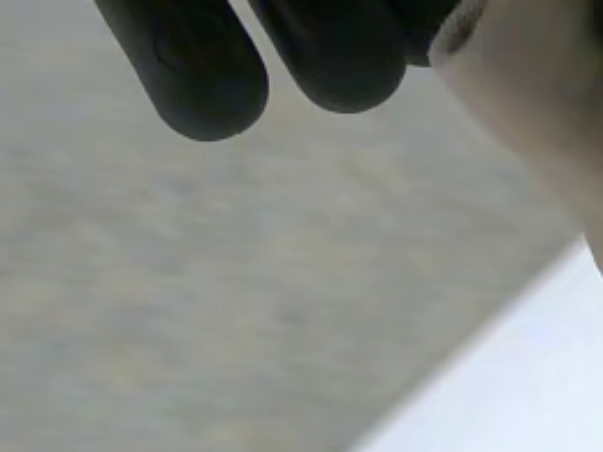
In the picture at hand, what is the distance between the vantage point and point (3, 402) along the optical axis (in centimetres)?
63.1

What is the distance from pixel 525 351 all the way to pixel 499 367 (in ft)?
0.067

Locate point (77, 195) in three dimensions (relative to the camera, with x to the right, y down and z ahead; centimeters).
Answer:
(-14.1, -2.1, 61.6)

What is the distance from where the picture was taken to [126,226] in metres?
0.622

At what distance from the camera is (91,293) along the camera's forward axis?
62.6 cm

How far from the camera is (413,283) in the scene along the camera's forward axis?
25.45 inches

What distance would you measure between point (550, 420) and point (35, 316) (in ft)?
1.087

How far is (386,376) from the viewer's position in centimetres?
65.2

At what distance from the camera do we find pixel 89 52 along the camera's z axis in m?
0.603

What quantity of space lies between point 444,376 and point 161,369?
0.190 m

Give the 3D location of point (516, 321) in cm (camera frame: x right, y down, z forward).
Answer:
(14.8, 6.6, 62.6)

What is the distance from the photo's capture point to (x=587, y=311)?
22.35 inches

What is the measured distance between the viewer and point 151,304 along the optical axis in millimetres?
631

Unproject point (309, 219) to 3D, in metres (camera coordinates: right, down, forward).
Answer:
(0.007, -0.005, 0.633)

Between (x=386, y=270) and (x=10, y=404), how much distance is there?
25.5 cm

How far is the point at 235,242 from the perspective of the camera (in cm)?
63.0

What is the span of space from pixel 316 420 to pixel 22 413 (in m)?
0.189

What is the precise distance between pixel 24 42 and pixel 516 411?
0.381m
